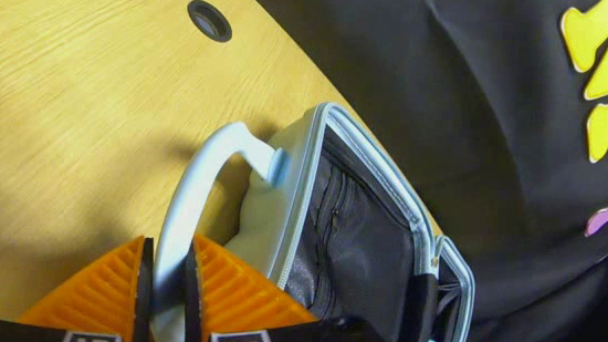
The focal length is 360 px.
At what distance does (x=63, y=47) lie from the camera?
13.8 cm

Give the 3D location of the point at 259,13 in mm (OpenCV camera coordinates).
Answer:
(-43, -200, 360)

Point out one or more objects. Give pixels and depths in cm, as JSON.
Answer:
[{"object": "small suitcase", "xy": [294, 195], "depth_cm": 16.6}]

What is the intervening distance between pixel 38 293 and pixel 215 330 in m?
0.076

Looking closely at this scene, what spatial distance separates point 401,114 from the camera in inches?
18.98

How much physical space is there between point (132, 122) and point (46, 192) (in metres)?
0.066

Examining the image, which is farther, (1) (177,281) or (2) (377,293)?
(2) (377,293)

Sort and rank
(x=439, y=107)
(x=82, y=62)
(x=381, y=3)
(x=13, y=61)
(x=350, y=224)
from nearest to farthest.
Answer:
(x=13, y=61)
(x=82, y=62)
(x=350, y=224)
(x=381, y=3)
(x=439, y=107)

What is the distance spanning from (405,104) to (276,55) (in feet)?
0.700

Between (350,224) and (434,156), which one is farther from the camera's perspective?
(434,156)

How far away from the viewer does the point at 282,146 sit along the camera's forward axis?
0.208 metres

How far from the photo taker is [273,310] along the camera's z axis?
99 millimetres

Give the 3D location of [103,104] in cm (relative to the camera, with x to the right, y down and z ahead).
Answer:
(-10.0, -3.6, 15.2)

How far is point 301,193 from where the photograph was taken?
0.549 ft

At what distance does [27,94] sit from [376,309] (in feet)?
0.913

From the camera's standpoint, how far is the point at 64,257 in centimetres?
11.5

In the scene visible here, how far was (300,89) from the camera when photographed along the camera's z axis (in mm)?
359

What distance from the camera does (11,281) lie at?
9.3 centimetres
